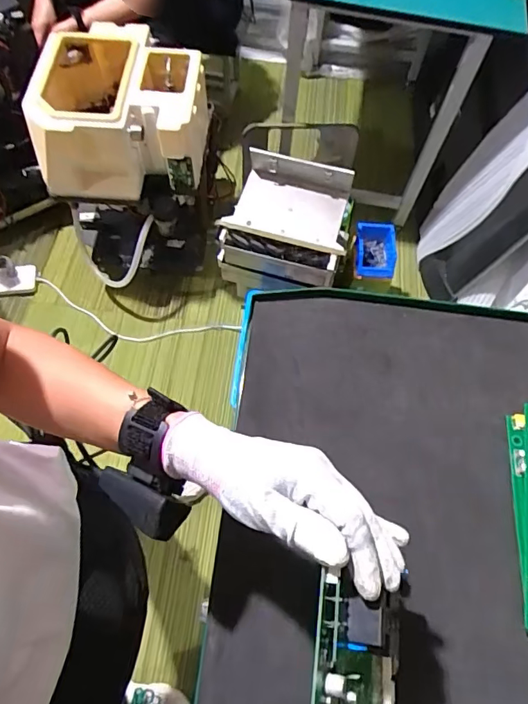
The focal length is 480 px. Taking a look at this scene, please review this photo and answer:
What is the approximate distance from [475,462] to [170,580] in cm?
96.2

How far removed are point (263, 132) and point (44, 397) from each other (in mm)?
1337

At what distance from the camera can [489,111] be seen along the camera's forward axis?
1.270 metres

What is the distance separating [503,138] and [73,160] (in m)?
1.095

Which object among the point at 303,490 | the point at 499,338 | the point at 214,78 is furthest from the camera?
the point at 214,78

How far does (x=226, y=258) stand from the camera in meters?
1.256

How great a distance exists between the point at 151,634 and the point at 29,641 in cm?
94.9

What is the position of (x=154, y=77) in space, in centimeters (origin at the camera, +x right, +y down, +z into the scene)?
(-28.1, -70.4, 122.6)

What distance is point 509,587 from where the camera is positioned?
1.421 ft

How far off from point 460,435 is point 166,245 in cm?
120.4

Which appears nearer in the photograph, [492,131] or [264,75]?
[492,131]

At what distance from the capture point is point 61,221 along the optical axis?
1.592m

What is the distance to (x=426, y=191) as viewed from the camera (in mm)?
1548

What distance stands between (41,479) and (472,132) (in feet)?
4.599

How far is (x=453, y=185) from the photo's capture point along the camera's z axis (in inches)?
57.55

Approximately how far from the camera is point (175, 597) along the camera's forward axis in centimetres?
117.7

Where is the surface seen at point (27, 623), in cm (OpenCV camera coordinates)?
(-15.7, 18.0, 31.7)

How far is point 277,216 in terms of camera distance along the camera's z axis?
4.072ft

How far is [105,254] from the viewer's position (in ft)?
4.915

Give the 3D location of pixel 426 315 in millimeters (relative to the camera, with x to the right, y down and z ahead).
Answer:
(188, -43, 555)

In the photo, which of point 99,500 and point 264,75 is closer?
point 99,500

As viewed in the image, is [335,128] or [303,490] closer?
[303,490]

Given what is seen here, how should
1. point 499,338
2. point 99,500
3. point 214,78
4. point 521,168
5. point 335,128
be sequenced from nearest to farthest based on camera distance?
point 99,500 < point 499,338 < point 521,168 < point 335,128 < point 214,78
